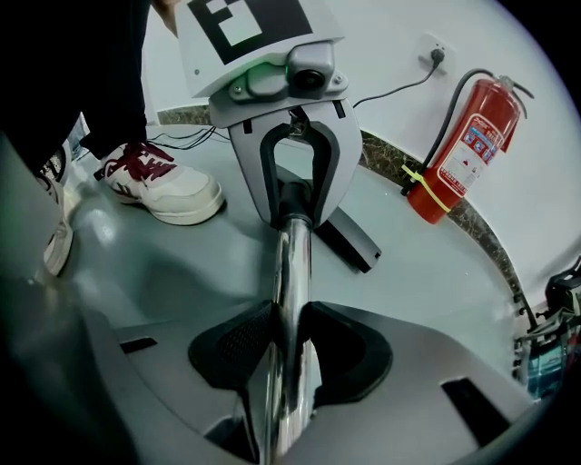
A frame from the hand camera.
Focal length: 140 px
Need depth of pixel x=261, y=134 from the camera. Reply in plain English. Looks like 9.1 centimetres.
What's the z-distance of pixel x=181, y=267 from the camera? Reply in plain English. 15.2 centimetres.
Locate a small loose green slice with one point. I can't answer that: there isn't a small loose green slice in the photo.
